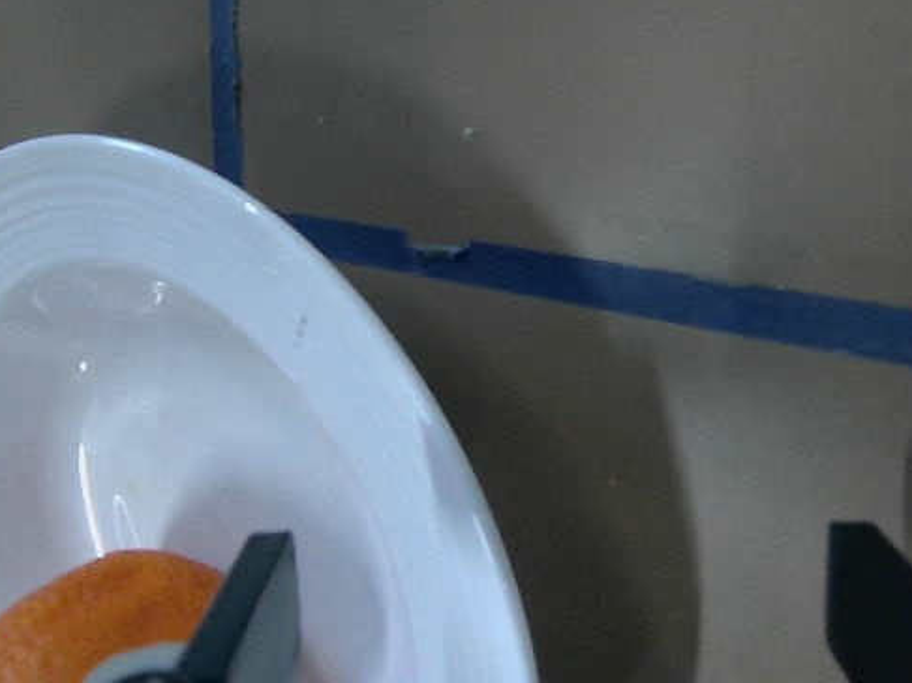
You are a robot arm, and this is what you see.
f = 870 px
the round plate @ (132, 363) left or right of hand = left
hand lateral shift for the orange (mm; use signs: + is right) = -96
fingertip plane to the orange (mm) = 44
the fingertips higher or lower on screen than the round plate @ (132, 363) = lower
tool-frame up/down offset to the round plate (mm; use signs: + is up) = +16
